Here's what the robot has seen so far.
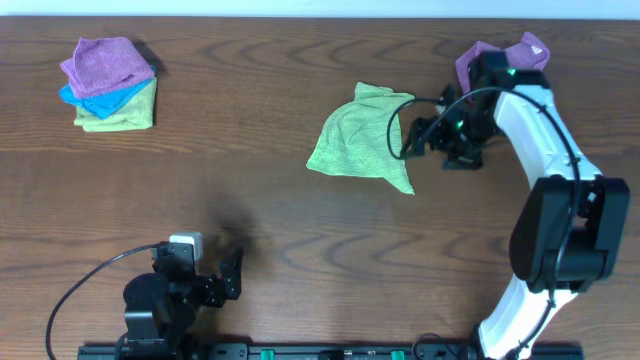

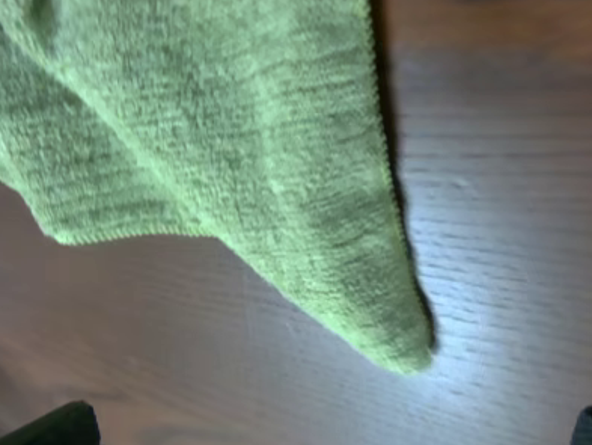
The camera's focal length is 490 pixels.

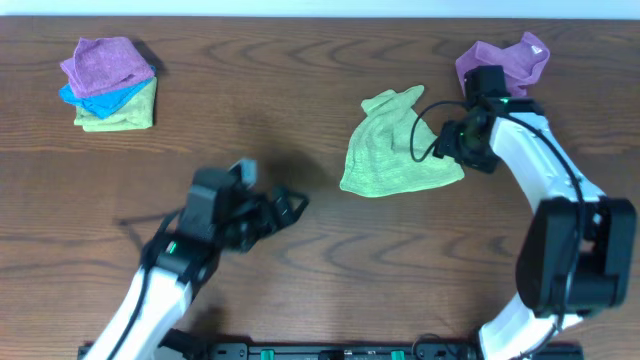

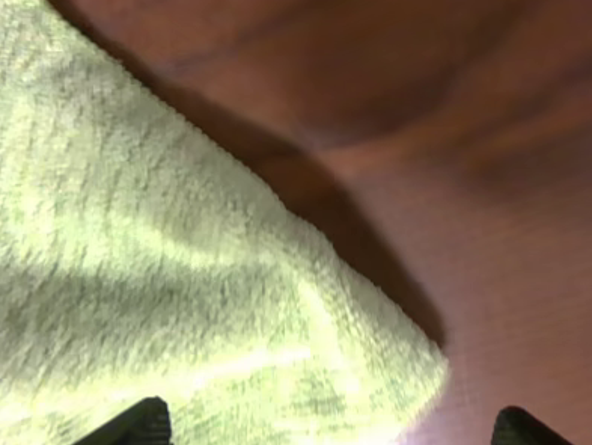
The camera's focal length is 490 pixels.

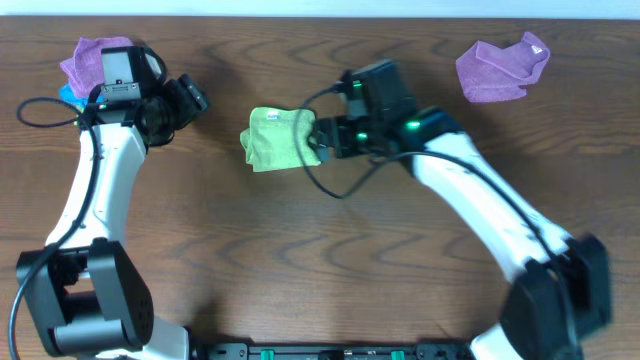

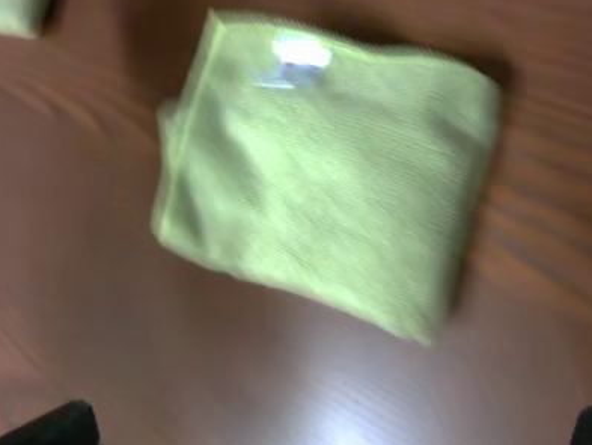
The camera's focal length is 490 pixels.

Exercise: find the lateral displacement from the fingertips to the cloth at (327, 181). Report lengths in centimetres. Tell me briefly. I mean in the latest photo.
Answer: Roughly 0.2 centimeters left for the cloth at (327, 181).
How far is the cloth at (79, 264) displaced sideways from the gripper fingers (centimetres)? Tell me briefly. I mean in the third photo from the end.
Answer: Looks like 7.1 centimeters left.
